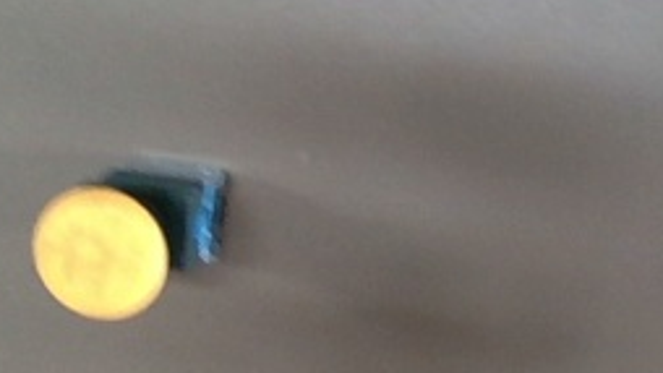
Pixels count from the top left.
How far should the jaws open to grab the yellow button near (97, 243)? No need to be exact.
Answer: approx. 4 cm
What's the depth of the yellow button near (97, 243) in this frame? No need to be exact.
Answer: approx. 29 cm
